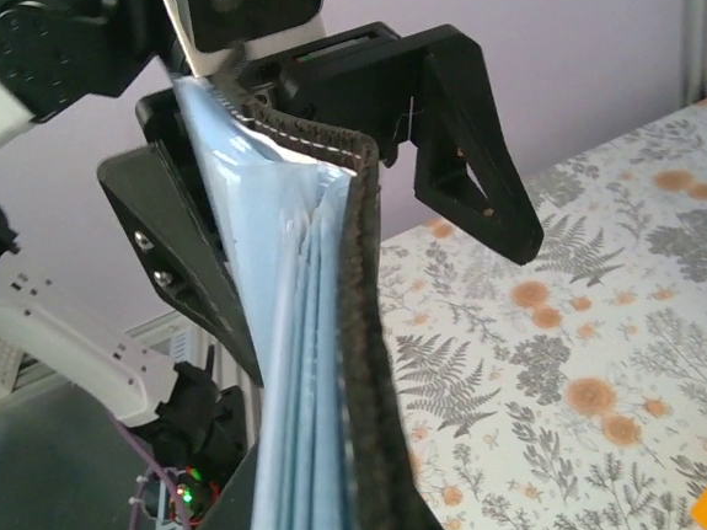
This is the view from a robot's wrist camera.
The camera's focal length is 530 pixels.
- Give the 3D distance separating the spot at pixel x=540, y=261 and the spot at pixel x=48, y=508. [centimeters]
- I'd say 70.1 centimeters.
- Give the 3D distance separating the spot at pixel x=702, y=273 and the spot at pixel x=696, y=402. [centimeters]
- I'd say 15.5 centimeters.
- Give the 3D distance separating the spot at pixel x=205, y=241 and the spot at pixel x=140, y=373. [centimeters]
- I'd say 37.6 centimeters.
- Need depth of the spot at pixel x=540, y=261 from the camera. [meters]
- 0.661 meters.
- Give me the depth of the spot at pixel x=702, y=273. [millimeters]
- The camera is 570 millimeters from the spot at pixel x=702, y=273.
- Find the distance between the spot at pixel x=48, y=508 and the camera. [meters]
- Roughly 0.650 meters.
